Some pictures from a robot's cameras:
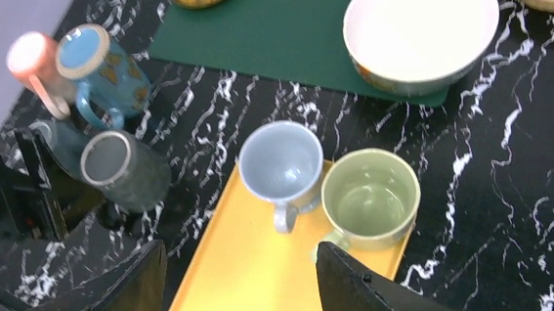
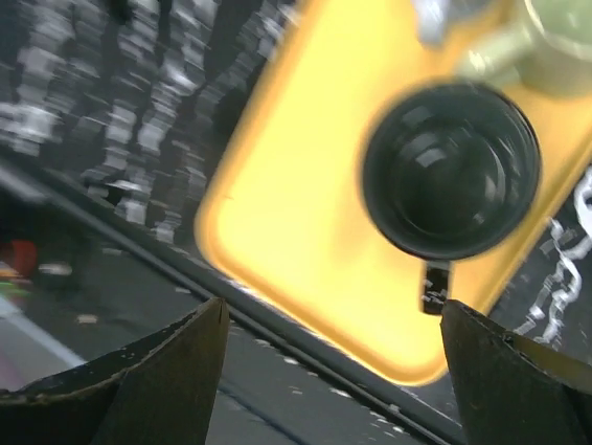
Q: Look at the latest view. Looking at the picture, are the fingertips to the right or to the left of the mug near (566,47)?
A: left
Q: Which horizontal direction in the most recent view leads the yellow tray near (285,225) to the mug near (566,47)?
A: right
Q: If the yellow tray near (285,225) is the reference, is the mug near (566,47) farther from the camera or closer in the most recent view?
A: closer
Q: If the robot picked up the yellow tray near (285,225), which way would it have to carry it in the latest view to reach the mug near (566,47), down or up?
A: up
